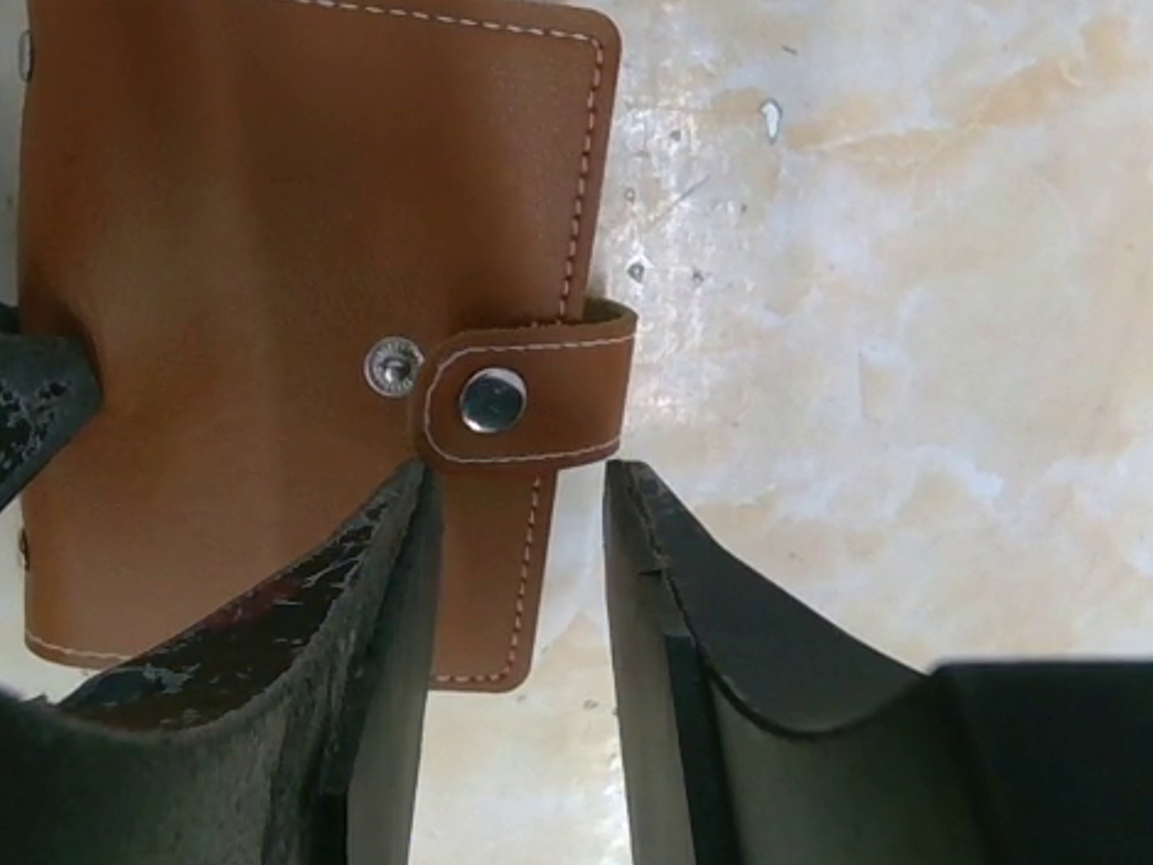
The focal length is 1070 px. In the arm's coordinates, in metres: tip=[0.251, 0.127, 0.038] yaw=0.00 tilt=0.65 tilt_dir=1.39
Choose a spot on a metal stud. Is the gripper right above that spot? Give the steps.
Metal stud: pixel (490, 399)
Going straight down, the gripper lands at: (518, 454)
Gap right in the image ≈ -0.005 m
Gap up in the image ≈ 0.008 m
Image right, in the arm's axes = (cos(yaw), sin(yaw)) = (cos(0.00), sin(0.00)) = (1.000, 0.000)
Image up, in the arm's axes = (-sin(yaw), cos(yaw)) = (0.000, 1.000)
Move = gap right · image right + gap up · image up = -0.005 · (1.000, 0.000) + 0.008 · (0.000, 1.000) = (-0.005, 0.008) m
New position = tip + move = (0.251, 0.127) + (-0.005, 0.008) = (0.246, 0.135) m
Distance to move = √((-0.005)² + 0.008²) = 0.009 m
Lined up (within 0.02 m)? 0.009 < 0.02, so yes
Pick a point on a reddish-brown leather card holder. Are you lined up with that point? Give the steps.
Reddish-brown leather card holder: pixel (310, 183)
Going straight down, the gripper lands at: (518, 454)
Gap right in the image ≈ -0.029 m
Gap up in the image ≈ 0.039 m
Image right, in the arm's axes = (cos(yaw), sin(yaw)) = (cos(0.00), sin(0.00)) = (1.000, 0.000)
Image up, in the arm's axes = (-sin(yaw), cos(yaw)) = (0.000, 1.000)
Move = gap right · image right + gap up · image up = -0.029 · (1.000, 0.000) + 0.039 · (0.000, 1.000) = (-0.029, 0.039) m
New position = tip + move = (0.251, 0.127) + (-0.029, 0.039) = (0.222, 0.166) m
Distance to move = √((-0.029)² + 0.039²) = 0.049 m
Lined up (within 0.02 m)? 0.049 ≥ 0.02, so no
